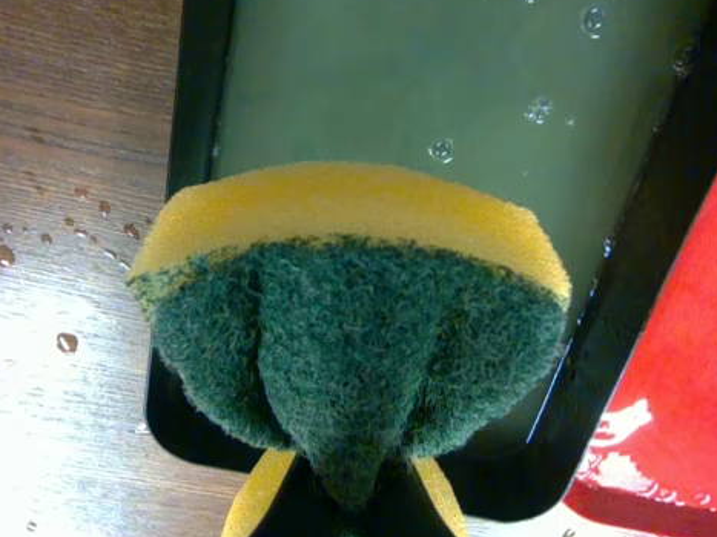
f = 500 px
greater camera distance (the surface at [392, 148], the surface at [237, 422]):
the surface at [392, 148]
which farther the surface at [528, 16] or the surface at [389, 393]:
the surface at [528, 16]
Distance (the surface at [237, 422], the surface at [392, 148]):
15.4 centimetres
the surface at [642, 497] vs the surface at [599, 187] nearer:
the surface at [599, 187]
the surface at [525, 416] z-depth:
24.7 centimetres
